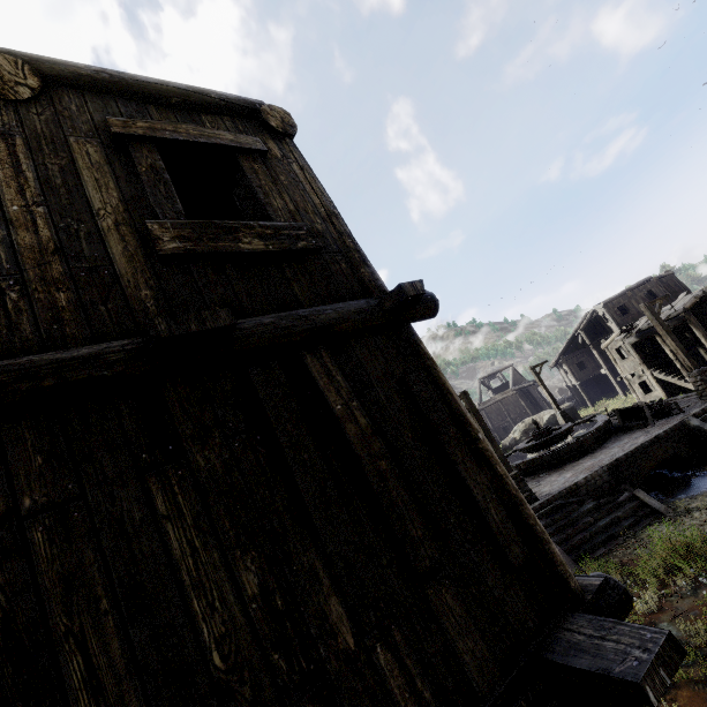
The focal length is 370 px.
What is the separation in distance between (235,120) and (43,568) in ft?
13.3

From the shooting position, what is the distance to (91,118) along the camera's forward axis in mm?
3014

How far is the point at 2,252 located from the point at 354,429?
2.44 meters

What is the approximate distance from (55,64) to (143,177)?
4.24 ft

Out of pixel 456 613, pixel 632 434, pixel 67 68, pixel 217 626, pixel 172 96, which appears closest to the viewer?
pixel 217 626

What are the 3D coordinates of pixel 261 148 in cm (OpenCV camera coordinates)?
(-90, -200, 361)

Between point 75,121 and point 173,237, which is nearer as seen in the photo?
point 173,237

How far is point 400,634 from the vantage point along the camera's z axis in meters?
2.12

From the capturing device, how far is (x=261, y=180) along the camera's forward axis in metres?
3.46

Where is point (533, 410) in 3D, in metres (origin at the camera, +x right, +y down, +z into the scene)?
(21.84, 6.88, 44.92)

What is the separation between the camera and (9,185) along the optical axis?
2437 millimetres

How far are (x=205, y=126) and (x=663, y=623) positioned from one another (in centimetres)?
1184

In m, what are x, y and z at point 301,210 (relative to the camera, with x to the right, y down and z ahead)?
(-0.50, -1.38, 3.56)

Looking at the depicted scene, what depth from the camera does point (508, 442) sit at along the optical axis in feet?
128

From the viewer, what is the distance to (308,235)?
332cm

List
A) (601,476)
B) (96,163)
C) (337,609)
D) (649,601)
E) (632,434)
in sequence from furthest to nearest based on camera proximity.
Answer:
1. (632,434)
2. (601,476)
3. (649,601)
4. (96,163)
5. (337,609)

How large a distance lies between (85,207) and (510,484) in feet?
12.5

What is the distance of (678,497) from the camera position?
1243 centimetres

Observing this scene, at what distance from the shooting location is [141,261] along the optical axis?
2.57 m

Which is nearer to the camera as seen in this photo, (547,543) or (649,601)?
(547,543)

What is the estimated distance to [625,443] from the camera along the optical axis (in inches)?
611

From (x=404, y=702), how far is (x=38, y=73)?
507 cm

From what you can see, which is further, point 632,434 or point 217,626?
point 632,434
